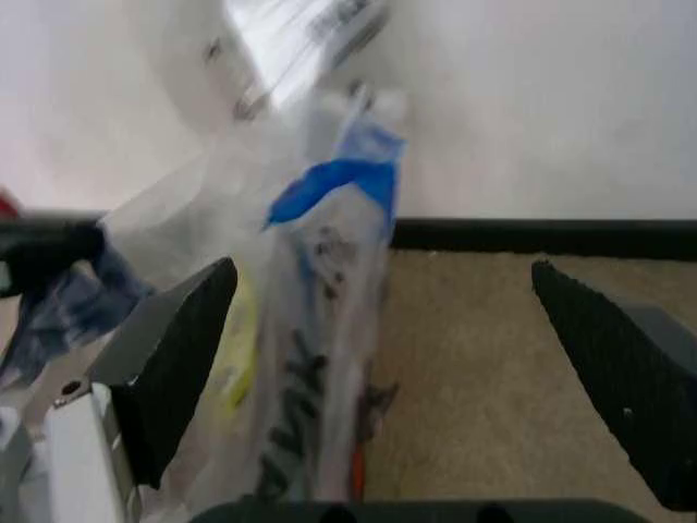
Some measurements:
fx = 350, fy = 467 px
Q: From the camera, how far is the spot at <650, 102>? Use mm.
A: 347 millimetres
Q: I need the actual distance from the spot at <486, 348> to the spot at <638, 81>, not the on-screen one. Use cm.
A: 26.9 centimetres
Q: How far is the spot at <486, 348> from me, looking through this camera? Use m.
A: 0.464 metres
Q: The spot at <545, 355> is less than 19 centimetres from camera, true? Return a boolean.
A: False
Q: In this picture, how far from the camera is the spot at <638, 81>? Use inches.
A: 13.2 inches
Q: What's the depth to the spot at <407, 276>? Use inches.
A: 21.4 inches
